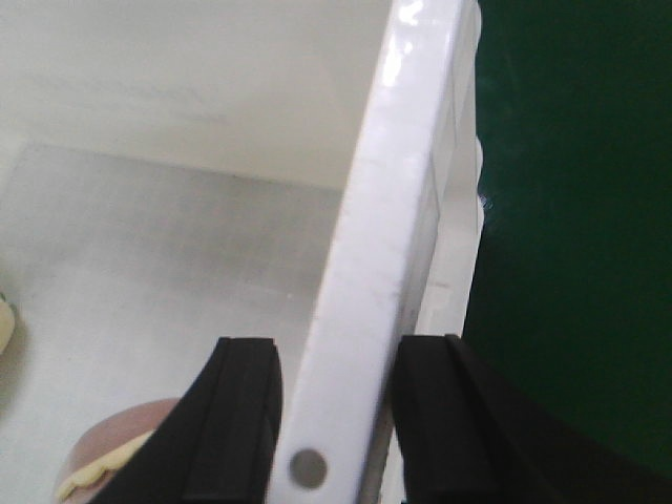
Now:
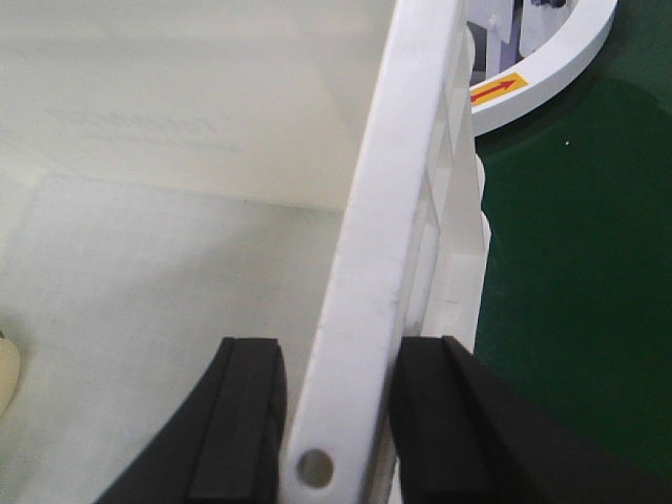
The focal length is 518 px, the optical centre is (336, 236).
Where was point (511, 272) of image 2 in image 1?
[528, 131]
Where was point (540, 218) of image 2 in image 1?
[571, 55]
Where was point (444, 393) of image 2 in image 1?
on the gripper
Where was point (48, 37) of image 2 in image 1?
out of view
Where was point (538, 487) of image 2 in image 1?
on the gripper
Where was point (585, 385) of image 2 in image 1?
[609, 275]
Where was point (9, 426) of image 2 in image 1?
out of view
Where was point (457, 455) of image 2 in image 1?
on the gripper
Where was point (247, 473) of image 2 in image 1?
on the gripper
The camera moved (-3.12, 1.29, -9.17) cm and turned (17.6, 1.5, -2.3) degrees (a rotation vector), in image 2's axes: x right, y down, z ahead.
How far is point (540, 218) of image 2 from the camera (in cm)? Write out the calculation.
In image 1: (571, 55)
Lens distortion: small
With the camera's turn undone = (571, 55) rotated by (-17.6, -1.5, 2.3) degrees = (546, 231)
Disparity in y = 231 − 218 = 13 px
Pixels from centre = 231 − 236 = -5 px
Depth = (focal length × move down − pixels from centre × move ahead) ÷ disparity = (518 × 1.29 − (-5) × (-9.17)) ÷ 13 = (668.22 − 45.85) ÷ 13 = 622.37 ÷ 13 = 47.9 cm
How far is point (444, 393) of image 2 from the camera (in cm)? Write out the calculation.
In image 1: it moves with the camera, so can't triangulate
Estimated depth ≈ 9.2 cm
